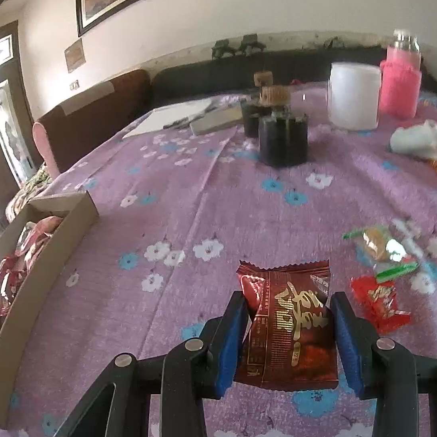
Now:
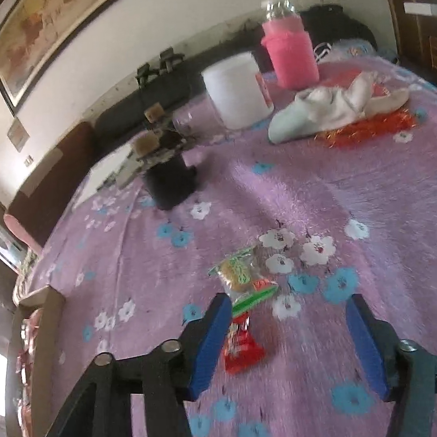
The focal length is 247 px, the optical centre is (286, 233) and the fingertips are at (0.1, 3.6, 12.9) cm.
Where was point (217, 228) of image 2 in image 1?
[342, 201]
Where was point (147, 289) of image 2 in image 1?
[245, 233]
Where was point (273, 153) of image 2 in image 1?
[393, 159]
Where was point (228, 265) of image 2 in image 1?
[378, 232]
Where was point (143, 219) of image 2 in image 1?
[238, 166]
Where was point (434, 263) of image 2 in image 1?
out of view
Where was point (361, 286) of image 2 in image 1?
out of view
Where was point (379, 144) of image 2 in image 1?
out of view
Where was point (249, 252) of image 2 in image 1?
[387, 229]
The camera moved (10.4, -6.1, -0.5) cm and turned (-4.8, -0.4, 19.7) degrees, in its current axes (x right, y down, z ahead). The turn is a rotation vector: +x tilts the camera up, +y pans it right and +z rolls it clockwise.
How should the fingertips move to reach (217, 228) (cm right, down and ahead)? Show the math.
Same point in image 1: (342, 201)
Lens distortion: small
With the camera's turn undone = (342, 201) rotated by (4.8, 0.4, -19.7) degrees = (327, 162)
Shift in x = 327 - 217 = 110 px
Pixels from centre = 327 - 286 = 41 px
Depth = (focal length · move right - pixels from centre · move ahead) / shift = (247 · 10.4 - 41 · (-0.5)) / 110 = (2568.8 - (-20.5)) / 110 = 2589.3 / 110 = 23.5 cm
Right of the camera = (x - centre x) · depth / focal length = (217 - 286) · 23.5 / 247 = -6.6 cm
Down from the camera = (y - centre y) · depth / focal length = (228 - 233) · 23.5 / 247 = -0.5 cm
From the fingertips = (right, down, depth) - fingertips = (-6.6, -0.5, 23.5) - (0.1, 3.6, 12.9) = (-6.7, -4.1, 10.6) cm
Would closing now pinch that exact spot? no
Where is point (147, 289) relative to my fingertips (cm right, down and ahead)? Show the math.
Same point in image 1: (245, 233)
Lens distortion: too large to triangulate
Estimated depth ≈ 21.2 cm
Right of the camera ≈ -13.7 cm
Down from the camera ≈ 5.5 cm
From the fingertips = (right, down, depth) - fingertips = (-13.7, 5.5, 21.2) - (0.1, 3.6, 12.9) = (-13.8, 1.9, 8.3) cm
Would closing now pinch that exact spot? no
